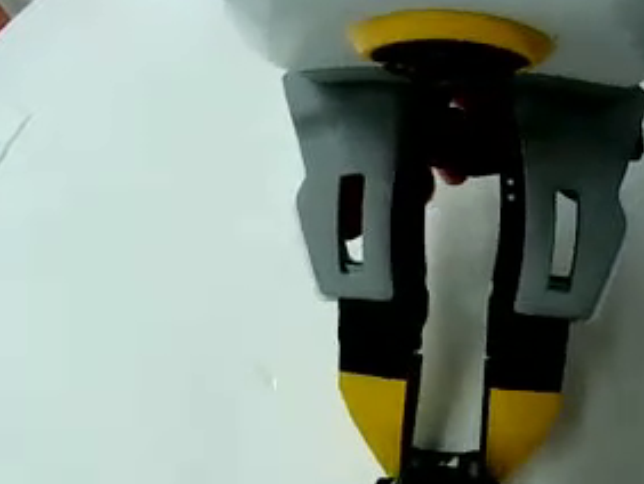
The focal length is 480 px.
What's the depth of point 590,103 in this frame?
9.9 centimetres
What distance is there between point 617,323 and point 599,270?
8.3 centimetres
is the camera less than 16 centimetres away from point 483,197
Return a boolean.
false
